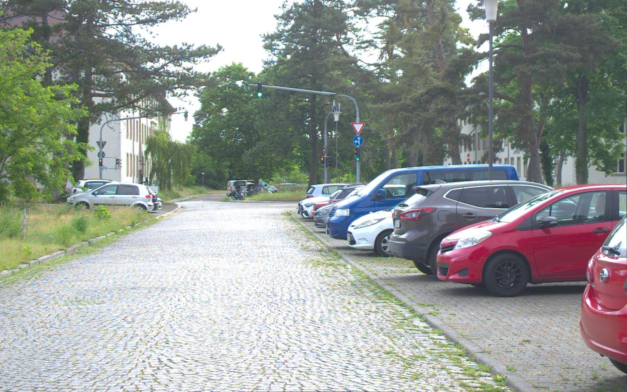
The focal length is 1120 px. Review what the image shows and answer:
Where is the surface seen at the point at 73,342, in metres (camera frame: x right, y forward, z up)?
(-2.26, 10.61, -1.42)

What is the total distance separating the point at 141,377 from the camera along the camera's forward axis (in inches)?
339

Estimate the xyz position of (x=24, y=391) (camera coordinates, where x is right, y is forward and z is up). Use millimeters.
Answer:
(-2071, 8090, -1430)

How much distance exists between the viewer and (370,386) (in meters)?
8.45

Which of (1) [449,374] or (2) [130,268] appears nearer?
(1) [449,374]

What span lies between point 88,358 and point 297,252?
632 inches

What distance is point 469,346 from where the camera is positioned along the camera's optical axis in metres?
10.8

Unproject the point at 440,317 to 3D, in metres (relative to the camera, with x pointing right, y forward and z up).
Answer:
(1.50, 13.06, -1.45)

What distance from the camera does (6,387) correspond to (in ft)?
27.4

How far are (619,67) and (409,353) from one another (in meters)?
51.6

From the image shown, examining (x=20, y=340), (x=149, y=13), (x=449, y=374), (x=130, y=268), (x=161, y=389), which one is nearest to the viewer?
(x=161, y=389)

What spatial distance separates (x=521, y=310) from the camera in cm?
1370

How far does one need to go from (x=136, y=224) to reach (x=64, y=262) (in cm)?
1506

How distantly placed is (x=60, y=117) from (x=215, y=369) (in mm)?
38906

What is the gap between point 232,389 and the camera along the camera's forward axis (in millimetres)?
8246

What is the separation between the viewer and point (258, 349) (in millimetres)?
10019

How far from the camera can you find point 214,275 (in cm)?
1815

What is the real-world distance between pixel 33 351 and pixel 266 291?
5706 millimetres

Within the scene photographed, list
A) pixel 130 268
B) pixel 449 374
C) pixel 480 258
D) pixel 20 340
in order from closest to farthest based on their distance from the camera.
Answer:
1. pixel 449 374
2. pixel 20 340
3. pixel 480 258
4. pixel 130 268

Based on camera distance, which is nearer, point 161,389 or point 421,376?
point 161,389

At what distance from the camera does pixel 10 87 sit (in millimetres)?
45272

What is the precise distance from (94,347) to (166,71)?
60697mm

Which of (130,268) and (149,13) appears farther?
(149,13)
